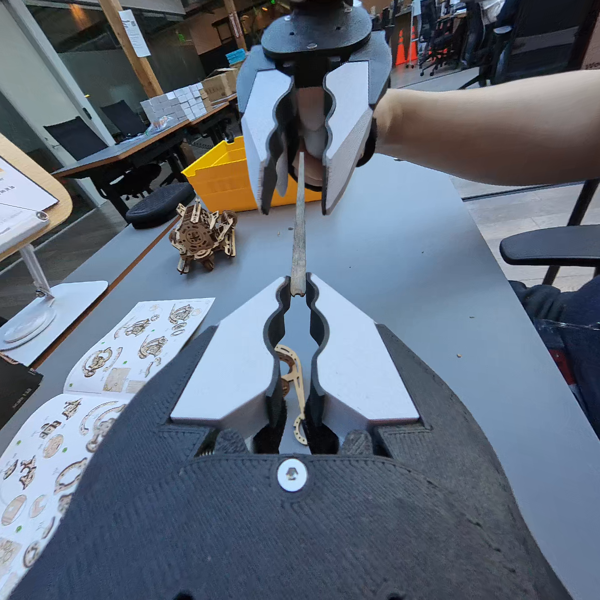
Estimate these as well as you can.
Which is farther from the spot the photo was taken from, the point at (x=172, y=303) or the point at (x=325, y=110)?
Checking the point at (x=172, y=303) against the point at (x=325, y=110), the farther from the camera turns out to be the point at (x=172, y=303).

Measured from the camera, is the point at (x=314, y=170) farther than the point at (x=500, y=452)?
Yes.

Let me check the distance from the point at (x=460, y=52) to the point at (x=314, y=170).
The 3D distance between the point at (x=460, y=52) and the point at (x=314, y=170) comes to 639.7cm.

